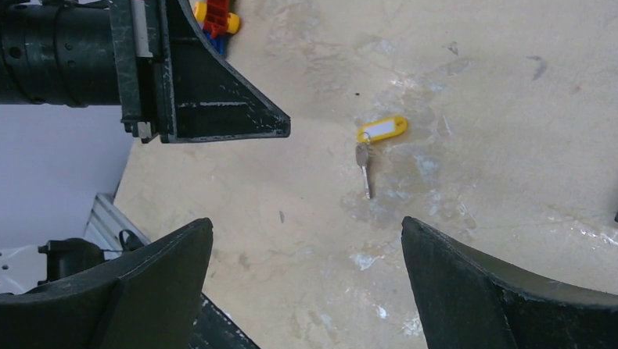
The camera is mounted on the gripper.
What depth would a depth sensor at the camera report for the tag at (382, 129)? approximately 0.319m
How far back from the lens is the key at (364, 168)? approximately 0.329m
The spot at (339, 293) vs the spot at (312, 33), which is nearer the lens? the spot at (339, 293)
